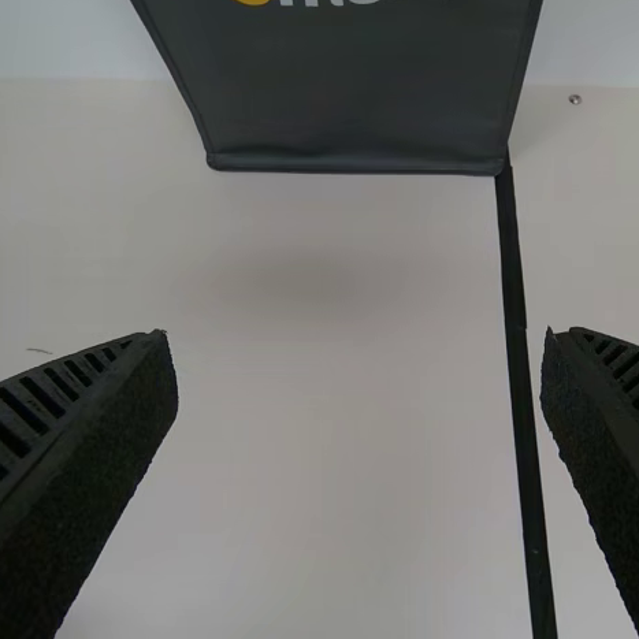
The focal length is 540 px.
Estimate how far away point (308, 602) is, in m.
0.377
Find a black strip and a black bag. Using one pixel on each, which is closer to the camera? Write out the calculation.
Black strip: pixel (511, 252), depth ≈ 50.1 cm
Black bag: pixel (304, 77), depth ≈ 43.3 cm
Depths: 43.3 < 50.1
Answer: black bag
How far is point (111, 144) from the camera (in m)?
0.548
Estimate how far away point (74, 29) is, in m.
0.532
